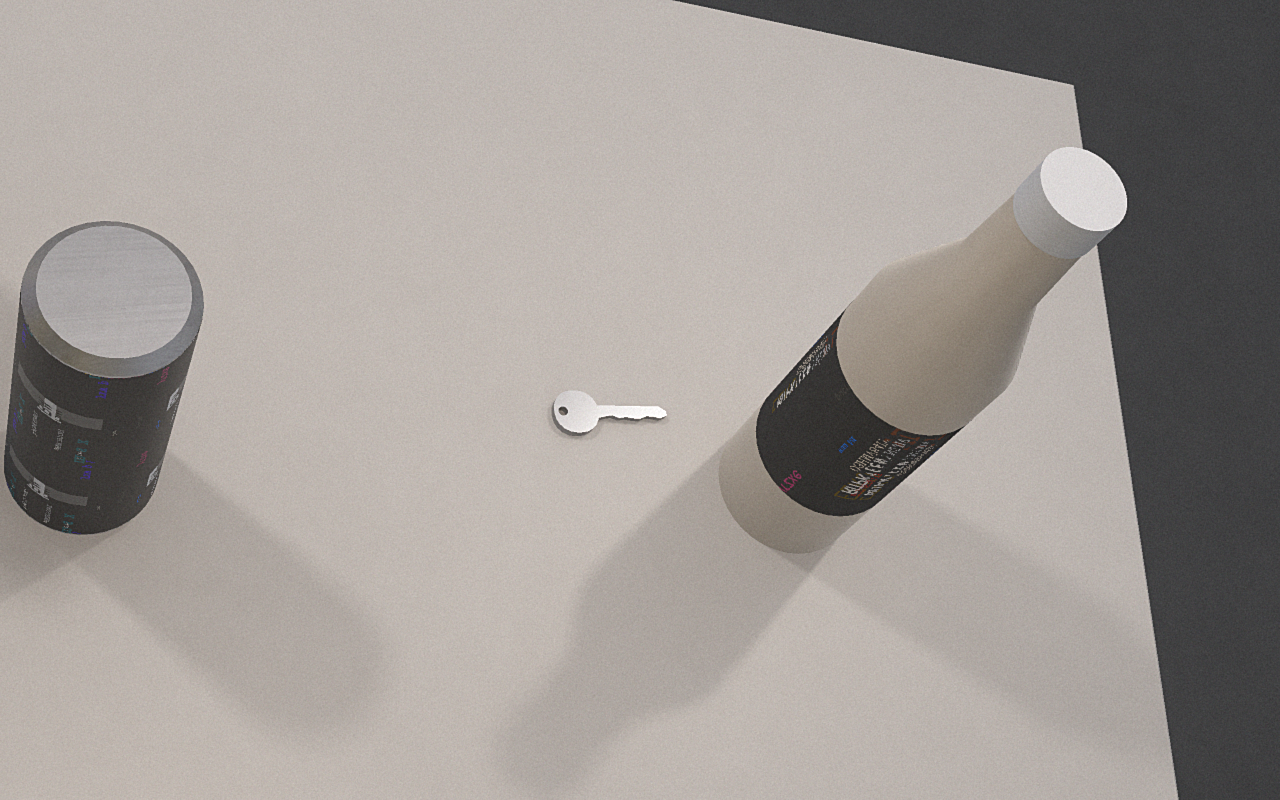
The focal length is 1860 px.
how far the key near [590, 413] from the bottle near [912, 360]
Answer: Roughly 16.3 cm.
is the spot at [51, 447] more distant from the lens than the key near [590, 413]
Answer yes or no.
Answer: No.
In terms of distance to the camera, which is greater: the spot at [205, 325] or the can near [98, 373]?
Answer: The spot at [205, 325].
